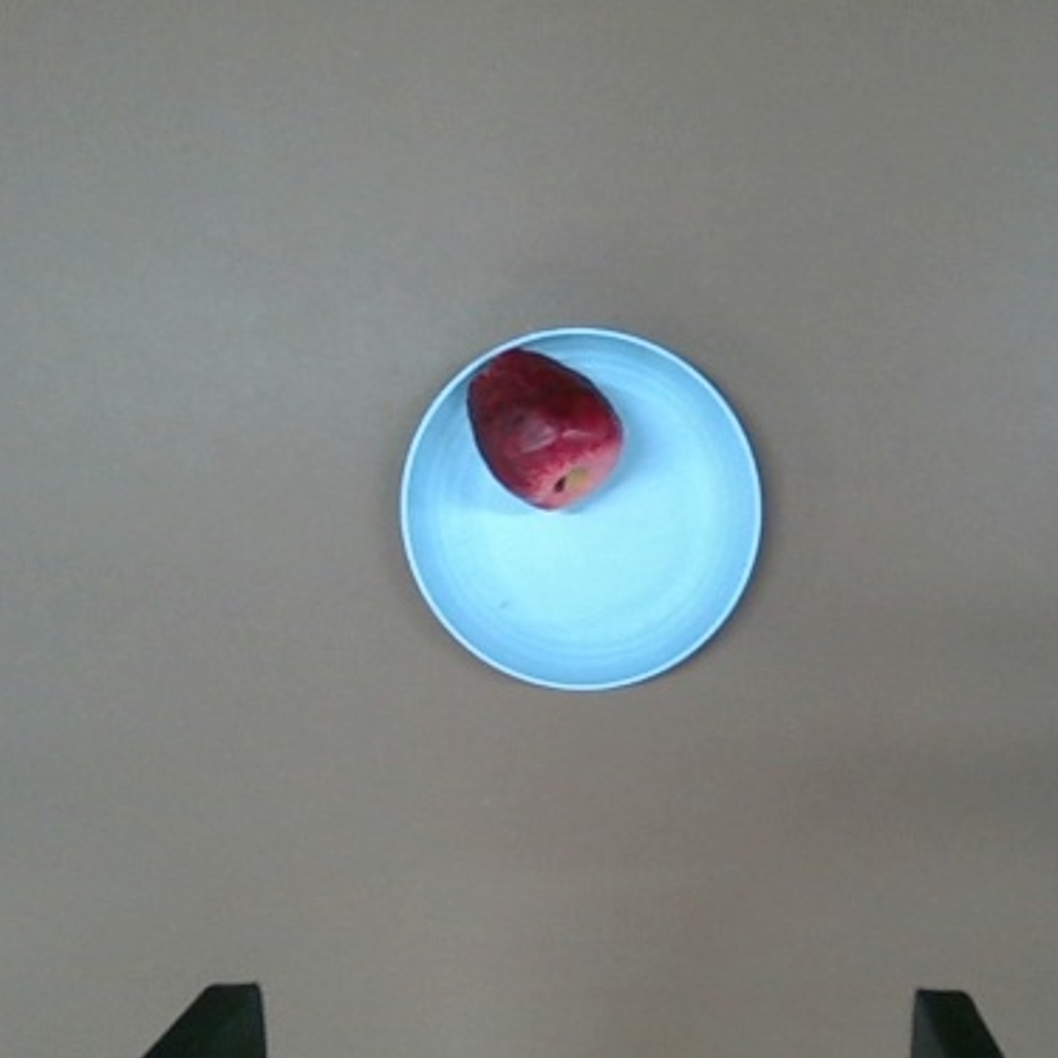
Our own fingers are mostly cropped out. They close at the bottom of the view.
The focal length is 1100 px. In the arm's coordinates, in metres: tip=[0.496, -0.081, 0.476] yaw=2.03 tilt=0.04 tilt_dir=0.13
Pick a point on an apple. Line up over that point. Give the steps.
Apple: pixel (547, 431)
Going straight down, the gripper lands at: (650, 646)
Gap right in the picture ≈ -0.046 m
Gap up in the picture ≈ 0.117 m
Picture right, in the arm's axes = (cos(yaw), sin(yaw)) = (cos(2.03), sin(2.03)) = (-0.443, 0.896)
Picture up, in the arm's axes = (-sin(yaw), cos(yaw)) = (-0.896, -0.443)
Move = gap right × picture right + gap up × picture up = -0.046 × (-0.443, 0.896) + 0.117 × (-0.896, -0.443) = (-0.084, -0.093) m
Target = tip + move = (0.496, -0.081) + (-0.084, -0.093) = (0.412, -0.174) m
Length of the move = √((-0.084)² + (-0.093)²) = 0.125 m
Lined up already (within 0.02 m)? 0.125 ≥ 0.02, so no
